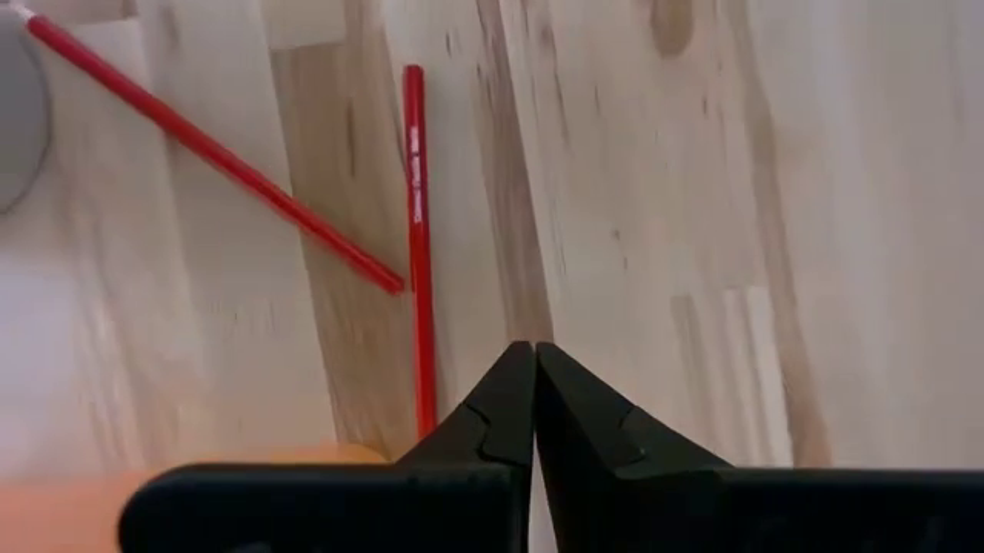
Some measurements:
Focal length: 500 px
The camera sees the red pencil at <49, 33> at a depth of 18 centimeters.
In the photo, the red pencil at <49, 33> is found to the left of the gripper.
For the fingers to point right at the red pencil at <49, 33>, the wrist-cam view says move up.
